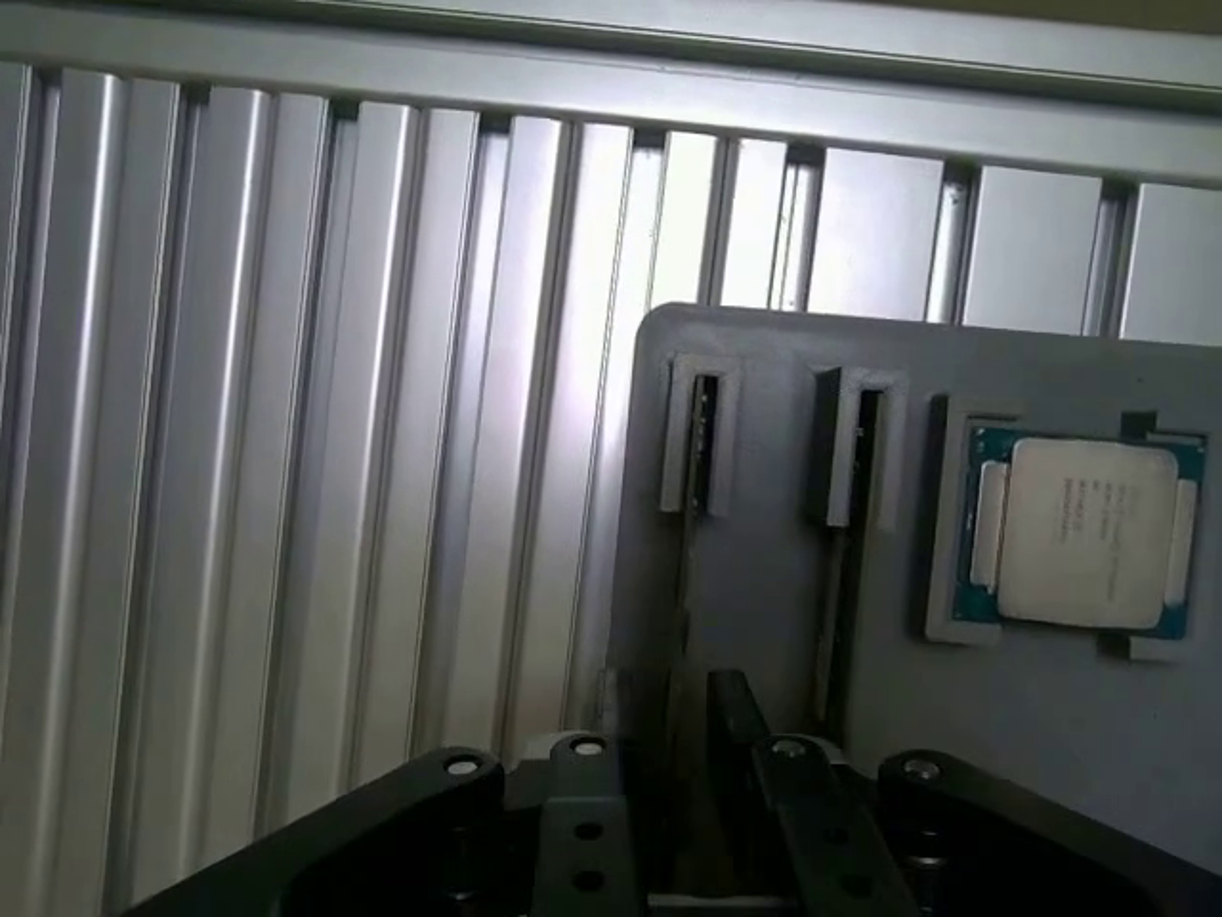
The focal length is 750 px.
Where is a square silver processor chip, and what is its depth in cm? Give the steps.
Location: (1089, 524)
Edges: (1075, 626), (1098, 442)
Size in the image = √((1098 − 1075)² + (626 − 442)²) = 185 px
Real size ≈ 4.2 cm
Distance from the camera = focal length × real size / size in the image = 750 × 4.2 / 185 = 17.0 cm
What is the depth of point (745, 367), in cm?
18.6
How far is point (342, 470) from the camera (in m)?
0.197
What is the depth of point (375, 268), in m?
0.196
